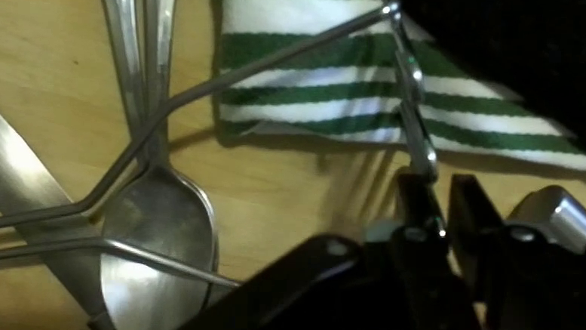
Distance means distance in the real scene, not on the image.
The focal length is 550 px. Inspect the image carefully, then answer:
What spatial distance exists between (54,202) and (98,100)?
43 mm

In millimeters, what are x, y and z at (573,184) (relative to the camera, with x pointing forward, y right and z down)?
(216, 113, 8)

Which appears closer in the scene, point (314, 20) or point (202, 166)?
point (314, 20)

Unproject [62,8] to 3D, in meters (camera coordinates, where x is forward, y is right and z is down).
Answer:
(0.205, -0.082, -0.056)

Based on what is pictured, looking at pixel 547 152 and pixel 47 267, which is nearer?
pixel 547 152

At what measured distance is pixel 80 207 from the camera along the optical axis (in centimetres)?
21.7

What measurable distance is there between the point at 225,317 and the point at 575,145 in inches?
6.18

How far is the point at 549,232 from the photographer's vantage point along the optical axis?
0.20m

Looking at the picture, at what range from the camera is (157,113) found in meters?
0.21

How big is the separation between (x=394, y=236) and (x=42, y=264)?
0.516 ft

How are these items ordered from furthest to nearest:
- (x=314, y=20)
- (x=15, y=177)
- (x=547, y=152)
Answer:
(x=15, y=177)
(x=547, y=152)
(x=314, y=20)

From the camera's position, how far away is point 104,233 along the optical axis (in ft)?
0.70

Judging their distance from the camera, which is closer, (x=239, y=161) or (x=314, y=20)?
(x=314, y=20)

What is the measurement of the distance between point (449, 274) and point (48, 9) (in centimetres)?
17.3

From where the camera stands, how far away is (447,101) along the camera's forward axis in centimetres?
19.3

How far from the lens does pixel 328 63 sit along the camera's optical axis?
0.606 ft

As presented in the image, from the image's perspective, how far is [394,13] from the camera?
0.568 ft

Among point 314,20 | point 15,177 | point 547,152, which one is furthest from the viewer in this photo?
point 15,177

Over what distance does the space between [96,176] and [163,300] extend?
0.179ft

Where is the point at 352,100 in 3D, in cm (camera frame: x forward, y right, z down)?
(19.4, 2.1, -2.3)

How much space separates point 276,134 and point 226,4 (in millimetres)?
53

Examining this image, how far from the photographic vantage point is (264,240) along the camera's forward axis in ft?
0.73

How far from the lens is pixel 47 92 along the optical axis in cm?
21.2
